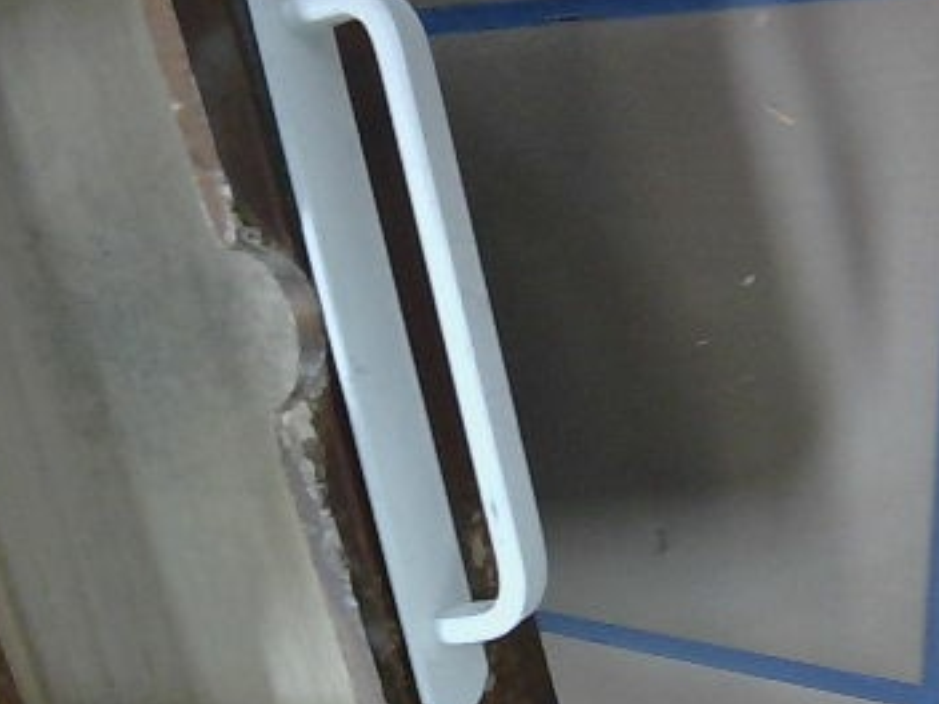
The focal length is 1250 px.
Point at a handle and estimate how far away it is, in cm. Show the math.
Pixel: (294, 6)
Edges: (325, 325), (483, 286)
Span in pixels = √((483 − 325)² + (325 − 286)²) = 163 px
Real span ≈ 3.8 cm
Distance from the camera = focal length × real span ÷ span in pixels = 1250 × 3.8 ÷ 163 = 29.1 cm
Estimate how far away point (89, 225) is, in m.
0.392
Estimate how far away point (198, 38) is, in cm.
27.5
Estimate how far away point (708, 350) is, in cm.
43.4
